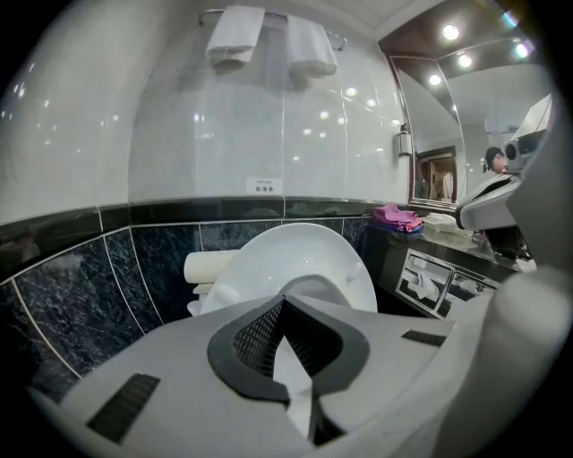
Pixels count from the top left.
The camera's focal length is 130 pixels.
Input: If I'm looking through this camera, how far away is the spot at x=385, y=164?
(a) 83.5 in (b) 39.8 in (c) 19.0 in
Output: (c)
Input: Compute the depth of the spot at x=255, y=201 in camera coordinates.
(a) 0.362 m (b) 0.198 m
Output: (a)
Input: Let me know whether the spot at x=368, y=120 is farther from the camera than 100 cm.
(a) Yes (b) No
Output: (b)
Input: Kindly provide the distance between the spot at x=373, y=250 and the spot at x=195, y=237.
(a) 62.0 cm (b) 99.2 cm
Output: (a)
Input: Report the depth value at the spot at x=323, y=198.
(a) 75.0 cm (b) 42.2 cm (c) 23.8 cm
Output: (b)
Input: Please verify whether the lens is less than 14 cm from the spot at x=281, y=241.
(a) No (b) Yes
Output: (a)
